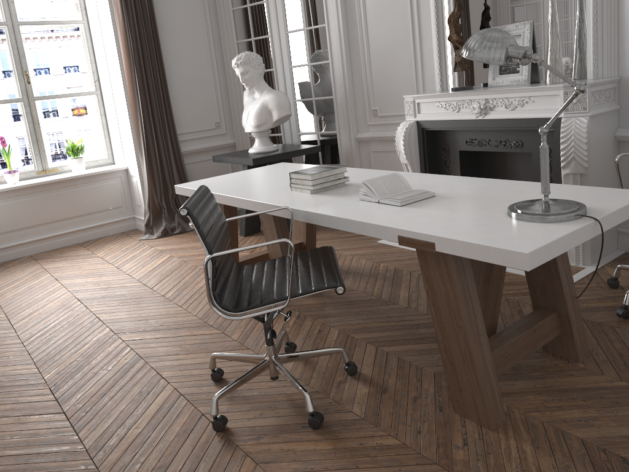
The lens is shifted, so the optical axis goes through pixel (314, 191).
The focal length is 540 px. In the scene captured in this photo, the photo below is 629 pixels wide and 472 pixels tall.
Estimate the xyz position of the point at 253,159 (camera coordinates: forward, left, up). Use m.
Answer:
(4.65, 0.52, 0.28)

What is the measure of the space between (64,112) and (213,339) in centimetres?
652

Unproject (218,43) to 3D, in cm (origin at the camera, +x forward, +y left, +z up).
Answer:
(593, 104, 162)

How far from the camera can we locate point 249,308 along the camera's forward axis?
2.07 m

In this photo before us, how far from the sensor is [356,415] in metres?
2.18

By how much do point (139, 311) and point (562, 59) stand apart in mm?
3273

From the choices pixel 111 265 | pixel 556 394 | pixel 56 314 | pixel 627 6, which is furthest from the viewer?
pixel 111 265

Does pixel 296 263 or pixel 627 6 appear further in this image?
pixel 627 6

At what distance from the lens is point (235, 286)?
2290mm

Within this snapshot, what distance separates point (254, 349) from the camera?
2.83m

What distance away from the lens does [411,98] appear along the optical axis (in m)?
4.28

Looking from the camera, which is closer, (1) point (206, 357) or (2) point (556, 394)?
(2) point (556, 394)

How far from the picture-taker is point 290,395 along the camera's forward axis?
2368 millimetres

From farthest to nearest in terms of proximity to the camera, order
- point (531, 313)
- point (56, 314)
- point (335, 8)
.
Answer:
point (335, 8) → point (56, 314) → point (531, 313)

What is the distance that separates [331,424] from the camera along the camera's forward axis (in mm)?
2131

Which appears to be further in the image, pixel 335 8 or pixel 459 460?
pixel 335 8

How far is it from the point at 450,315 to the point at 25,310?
309cm

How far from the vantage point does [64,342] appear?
3.19m

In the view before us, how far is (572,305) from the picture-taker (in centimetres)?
238

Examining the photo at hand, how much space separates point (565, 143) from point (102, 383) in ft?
9.47

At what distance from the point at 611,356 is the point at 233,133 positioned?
15.0ft

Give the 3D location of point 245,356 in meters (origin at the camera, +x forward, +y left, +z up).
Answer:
(2.45, 0.31, -0.74)

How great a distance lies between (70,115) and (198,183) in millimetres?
5650
